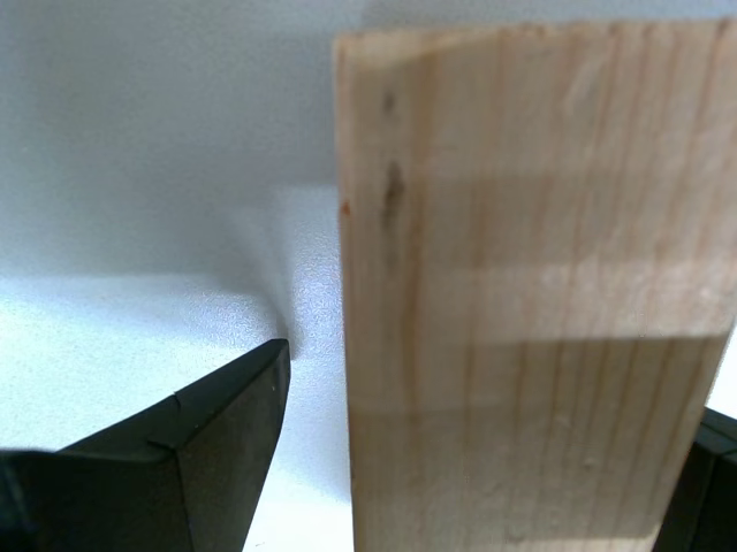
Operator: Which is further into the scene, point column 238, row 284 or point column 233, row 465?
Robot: Point column 238, row 284 is deeper.
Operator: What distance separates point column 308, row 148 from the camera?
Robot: It's roughly 9.0cm from the lens.
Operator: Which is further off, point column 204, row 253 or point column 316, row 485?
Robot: That's point column 316, row 485.
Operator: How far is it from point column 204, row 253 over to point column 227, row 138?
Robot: Just about 2.6cm.
